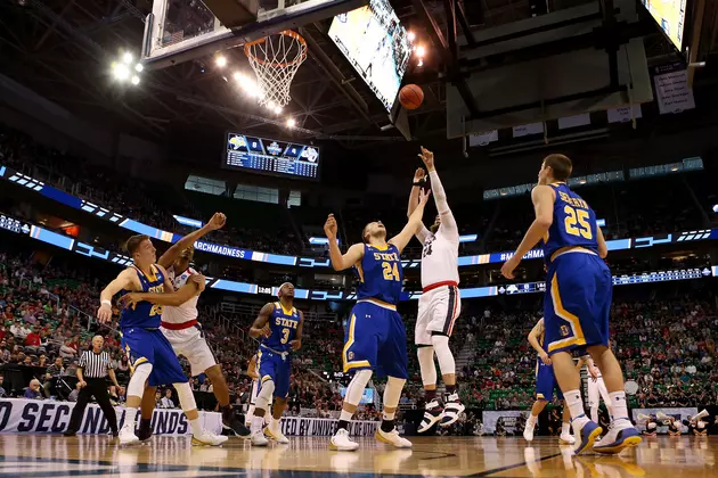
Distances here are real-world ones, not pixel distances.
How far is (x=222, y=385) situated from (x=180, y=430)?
588 cm

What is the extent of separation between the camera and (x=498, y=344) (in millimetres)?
29703

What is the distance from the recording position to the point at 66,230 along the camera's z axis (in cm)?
2812

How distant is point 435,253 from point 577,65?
3.78 meters

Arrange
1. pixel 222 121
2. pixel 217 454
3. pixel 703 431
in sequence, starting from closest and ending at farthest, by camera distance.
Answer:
pixel 217 454 < pixel 703 431 < pixel 222 121

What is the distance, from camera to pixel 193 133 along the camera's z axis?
33125mm

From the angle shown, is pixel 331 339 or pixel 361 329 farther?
pixel 331 339

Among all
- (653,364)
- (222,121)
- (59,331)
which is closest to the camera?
(59,331)

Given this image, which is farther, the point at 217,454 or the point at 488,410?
the point at 488,410

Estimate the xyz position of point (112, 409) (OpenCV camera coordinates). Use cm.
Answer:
(-378, 261, 869)

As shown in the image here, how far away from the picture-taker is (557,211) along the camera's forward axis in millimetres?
4102

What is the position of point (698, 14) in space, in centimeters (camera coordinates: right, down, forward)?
(362, -240, 604)

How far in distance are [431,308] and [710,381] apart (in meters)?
20.7

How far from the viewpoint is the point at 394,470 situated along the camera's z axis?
2.77m

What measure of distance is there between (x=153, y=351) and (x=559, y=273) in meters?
3.73

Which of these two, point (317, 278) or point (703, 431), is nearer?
point (703, 431)

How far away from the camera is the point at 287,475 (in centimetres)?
245

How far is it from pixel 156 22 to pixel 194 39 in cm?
81

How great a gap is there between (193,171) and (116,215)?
7554 mm

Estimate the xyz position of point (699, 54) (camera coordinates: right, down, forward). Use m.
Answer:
(4.22, -2.30, 7.04)

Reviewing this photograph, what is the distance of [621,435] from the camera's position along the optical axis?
363cm

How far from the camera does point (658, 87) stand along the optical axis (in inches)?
749

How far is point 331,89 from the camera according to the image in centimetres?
2566
